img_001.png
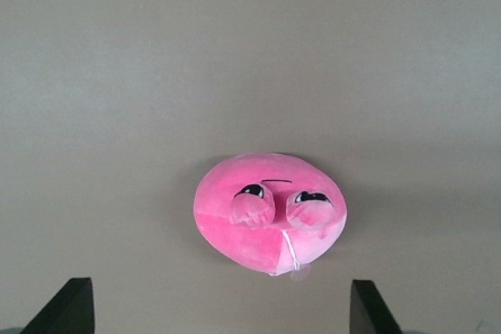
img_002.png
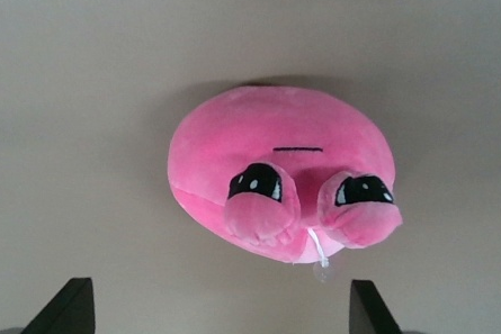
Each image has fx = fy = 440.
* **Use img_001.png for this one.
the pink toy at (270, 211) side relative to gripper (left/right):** right
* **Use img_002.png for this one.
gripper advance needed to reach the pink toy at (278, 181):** 11.1 cm
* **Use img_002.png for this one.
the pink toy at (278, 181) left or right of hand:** right
